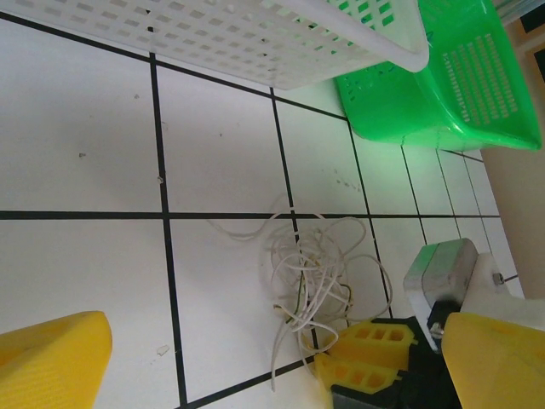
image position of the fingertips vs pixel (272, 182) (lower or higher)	Lower
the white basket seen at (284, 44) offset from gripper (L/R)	6 millimetres to the right
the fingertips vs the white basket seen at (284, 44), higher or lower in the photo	Lower
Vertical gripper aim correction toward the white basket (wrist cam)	Up
